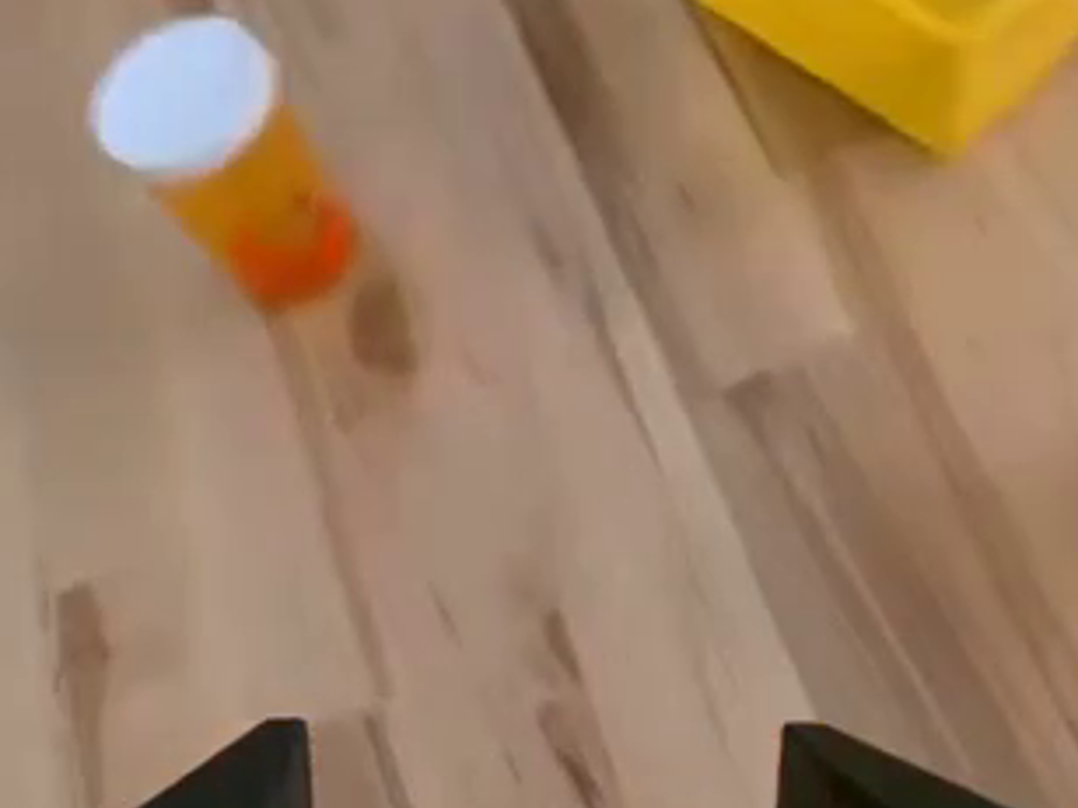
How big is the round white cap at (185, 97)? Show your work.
True size ≈ 4.4 cm
Edges: (119, 164), (250, 33)
Apparent size = sqrt((250 - 119)^2 + (164 - 33)^2) = 185 px
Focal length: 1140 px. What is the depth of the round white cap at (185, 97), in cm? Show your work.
Depth = focal length * true size / apparent size = 1140 * 4.4 / 185 = 27.1 cm
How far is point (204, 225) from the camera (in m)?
0.285
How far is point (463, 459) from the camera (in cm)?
28.5
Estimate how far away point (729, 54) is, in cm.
30.1
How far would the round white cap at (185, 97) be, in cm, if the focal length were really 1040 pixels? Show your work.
Depth = focal length * true size / apparent size = 1040 * 4.4 / 185 = 24.7 cm
